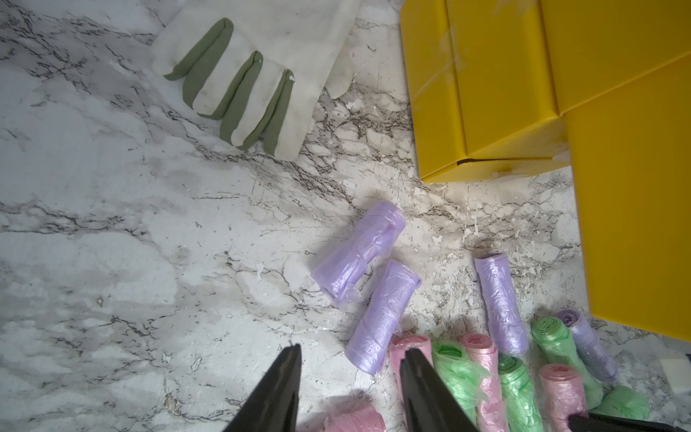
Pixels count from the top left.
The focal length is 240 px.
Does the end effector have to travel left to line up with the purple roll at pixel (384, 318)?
no
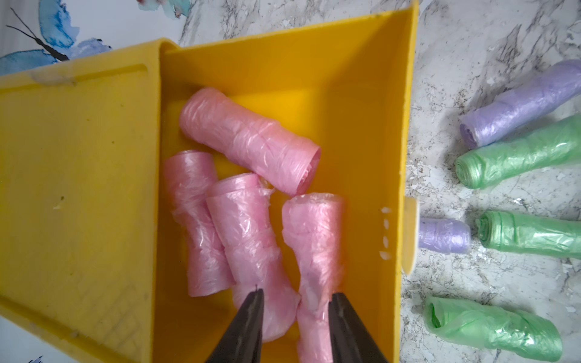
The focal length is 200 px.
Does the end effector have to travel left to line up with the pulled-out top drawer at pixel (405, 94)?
no
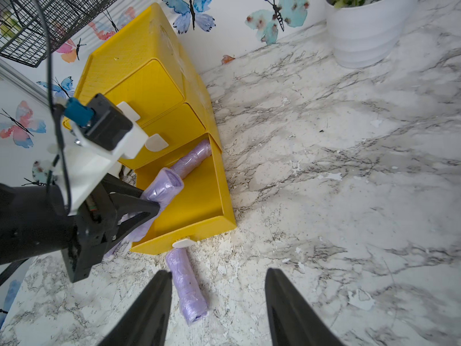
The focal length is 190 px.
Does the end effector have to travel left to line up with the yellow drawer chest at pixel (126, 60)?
yes
